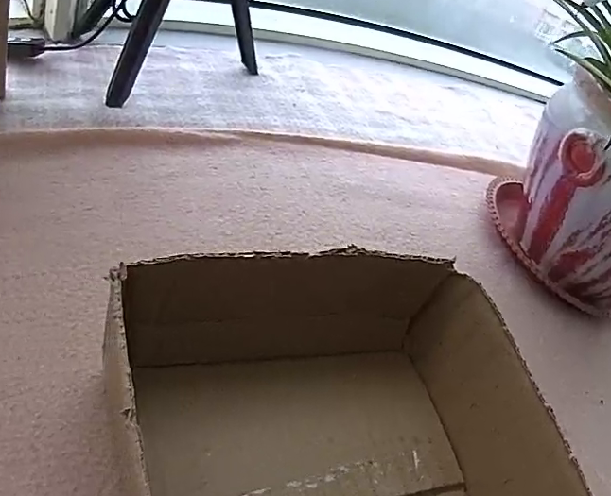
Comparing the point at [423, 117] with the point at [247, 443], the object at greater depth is the point at [423, 117].
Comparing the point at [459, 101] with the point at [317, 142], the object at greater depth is the point at [459, 101].
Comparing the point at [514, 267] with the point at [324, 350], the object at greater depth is the point at [514, 267].
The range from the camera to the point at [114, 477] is 8.2 in.
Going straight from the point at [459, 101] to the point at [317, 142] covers 10.0 in.
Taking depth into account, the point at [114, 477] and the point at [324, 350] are 4.5 in apart.
